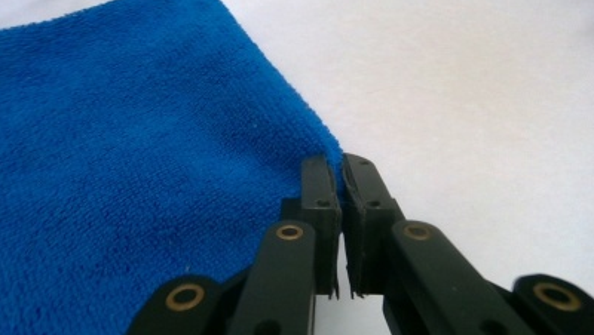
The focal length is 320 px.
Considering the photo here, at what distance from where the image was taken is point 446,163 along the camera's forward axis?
0.165 metres

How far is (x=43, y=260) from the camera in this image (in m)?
0.099

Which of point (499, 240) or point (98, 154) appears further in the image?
point (499, 240)

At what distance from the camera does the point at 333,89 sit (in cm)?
17.5

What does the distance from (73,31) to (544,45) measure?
28.2 cm

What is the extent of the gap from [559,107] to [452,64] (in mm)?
70

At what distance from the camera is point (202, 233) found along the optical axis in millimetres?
108

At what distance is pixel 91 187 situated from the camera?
0.377 feet

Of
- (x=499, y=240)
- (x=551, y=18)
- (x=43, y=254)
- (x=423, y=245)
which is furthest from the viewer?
(x=551, y=18)

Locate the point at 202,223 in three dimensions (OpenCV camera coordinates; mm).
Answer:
(-32, 19, 109)

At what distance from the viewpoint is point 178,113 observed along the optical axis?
0.454ft

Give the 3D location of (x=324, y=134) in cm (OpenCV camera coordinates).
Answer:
(1.0, -1.2, 11.7)

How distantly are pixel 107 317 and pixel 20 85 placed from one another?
10.7 cm

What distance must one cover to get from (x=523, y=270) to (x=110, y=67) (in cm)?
21.2

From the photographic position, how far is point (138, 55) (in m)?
0.152

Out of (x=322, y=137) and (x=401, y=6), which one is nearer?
(x=322, y=137)

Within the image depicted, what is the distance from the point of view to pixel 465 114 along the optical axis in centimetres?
18.0

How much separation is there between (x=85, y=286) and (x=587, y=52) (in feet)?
1.020

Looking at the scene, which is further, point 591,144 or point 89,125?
point 591,144

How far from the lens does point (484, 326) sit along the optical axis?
4.8 cm

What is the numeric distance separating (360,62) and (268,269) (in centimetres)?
15.5

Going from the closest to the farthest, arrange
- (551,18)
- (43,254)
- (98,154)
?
(43,254) → (98,154) → (551,18)

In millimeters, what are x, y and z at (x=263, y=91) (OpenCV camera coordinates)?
(-14, -32, 133)
